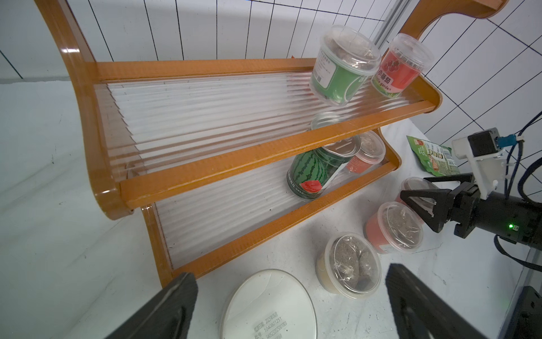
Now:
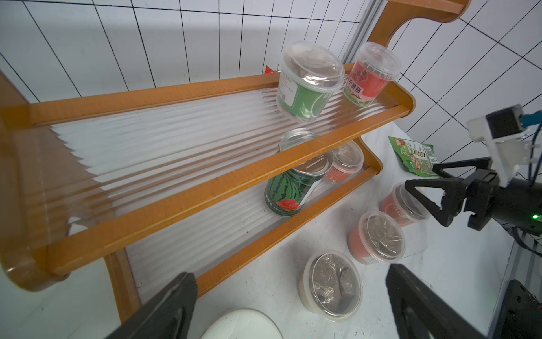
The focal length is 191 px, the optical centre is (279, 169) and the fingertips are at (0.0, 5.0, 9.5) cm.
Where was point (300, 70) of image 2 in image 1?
[340, 52]
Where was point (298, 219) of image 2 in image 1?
[318, 203]
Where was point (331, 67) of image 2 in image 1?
[368, 52]
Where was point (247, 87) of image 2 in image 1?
[282, 69]
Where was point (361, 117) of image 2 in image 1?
[387, 108]
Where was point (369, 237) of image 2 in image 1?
[388, 225]
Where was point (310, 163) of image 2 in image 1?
[338, 146]
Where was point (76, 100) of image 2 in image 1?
[136, 63]
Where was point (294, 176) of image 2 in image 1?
[323, 156]
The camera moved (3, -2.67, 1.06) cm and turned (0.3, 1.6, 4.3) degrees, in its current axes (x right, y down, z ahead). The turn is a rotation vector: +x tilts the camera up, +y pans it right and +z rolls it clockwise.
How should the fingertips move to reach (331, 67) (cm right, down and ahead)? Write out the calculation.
In image 1: (368, 52)
Lens distortion: small
Corrected for the turn = (368, 52) rotated by (-0.3, -1.6, -4.3) degrees = (353, 49)
Parallax in x = 353 - 331 = 22 px
Pixels from centre = 353 - 279 = 74 px
Depth = (focal length · move right - pixels from centre · move ahead) / parallax = (191 · 3 - 74 · 1.06) / 22 = (573 - 78.44) / 22 = 494.56 / 22 = 22.5 cm
Right of the camera ≈ 6.1 cm
Down from the camera ≈ -11.3 cm
From the fingertips = (right, down, depth) - fingertips = (6.1, -11.3, 22.5) - (0.0, 5.0, 9.5) = (6.1, -16.3, 13.0) cm
Would the fingertips close on that exact spot? no
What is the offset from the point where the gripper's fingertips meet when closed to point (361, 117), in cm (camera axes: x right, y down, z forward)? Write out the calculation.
In image 1: (387, 108)
Lens distortion: small
Corrected for the turn = (387, 108) rotated by (-0.3, -1.6, -4.3) degrees = (375, 102)
Parallax in y = 102 - 117 = -15 px
Pixels from centre = 102 - 169 = -67 px
Depth = (focal length · move down - pixels from centre · move ahead) / parallax = (191 · (-2.67) - (-67) · 1.06) / (-15) = (-509.97 - (-71.02)) / (-15) = -438.95 / (-15) = 29.3 cm
Right of the camera ≈ 12.6 cm
Down from the camera ≈ -7.5 cm
From the fingertips = (right, down, depth) - fingertips = (12.6, -7.5, 29.3) - (0.0, 5.0, 9.5) = (12.6, -12.5, 19.8) cm
Would the fingertips close on that exact spot? no
